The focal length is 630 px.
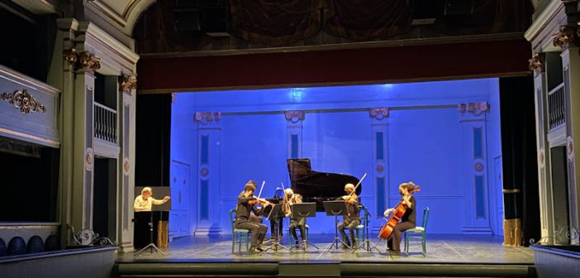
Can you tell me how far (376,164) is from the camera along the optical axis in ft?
46.2

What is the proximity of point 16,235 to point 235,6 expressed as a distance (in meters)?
4.98

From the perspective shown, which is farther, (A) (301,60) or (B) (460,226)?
(B) (460,226)

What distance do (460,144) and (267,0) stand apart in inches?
232

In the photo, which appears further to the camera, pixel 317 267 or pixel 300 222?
pixel 300 222

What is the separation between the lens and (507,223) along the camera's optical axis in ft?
33.7

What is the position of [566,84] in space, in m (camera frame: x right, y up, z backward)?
(3.59, 0.70, -8.23)

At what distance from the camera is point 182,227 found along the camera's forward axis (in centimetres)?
1378

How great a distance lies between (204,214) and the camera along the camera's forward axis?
14.4 m

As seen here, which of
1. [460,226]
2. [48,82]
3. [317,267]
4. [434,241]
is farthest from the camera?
[460,226]

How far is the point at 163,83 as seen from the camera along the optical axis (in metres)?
10.7

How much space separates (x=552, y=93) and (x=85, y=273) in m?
6.72

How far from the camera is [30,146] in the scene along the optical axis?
8.47 meters

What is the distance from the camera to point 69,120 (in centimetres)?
873

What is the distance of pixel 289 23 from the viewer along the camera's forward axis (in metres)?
10.3

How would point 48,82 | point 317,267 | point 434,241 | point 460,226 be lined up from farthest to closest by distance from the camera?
point 460,226 > point 434,241 > point 48,82 > point 317,267

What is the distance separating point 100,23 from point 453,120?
7957 millimetres

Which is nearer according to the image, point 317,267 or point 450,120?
point 317,267

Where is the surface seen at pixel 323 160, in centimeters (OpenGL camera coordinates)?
(76, -48, -1442)

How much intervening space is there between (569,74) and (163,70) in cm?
628

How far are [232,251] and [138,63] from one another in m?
3.79

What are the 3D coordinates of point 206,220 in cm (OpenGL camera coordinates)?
(-191, -185, -1441)

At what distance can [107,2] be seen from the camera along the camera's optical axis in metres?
9.73
